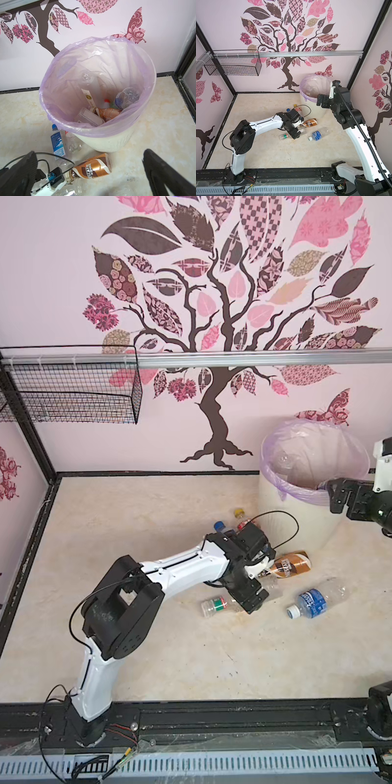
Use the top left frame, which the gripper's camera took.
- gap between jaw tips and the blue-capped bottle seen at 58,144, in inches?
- About 15.0 inches from the blue-capped bottle seen at 58,144.
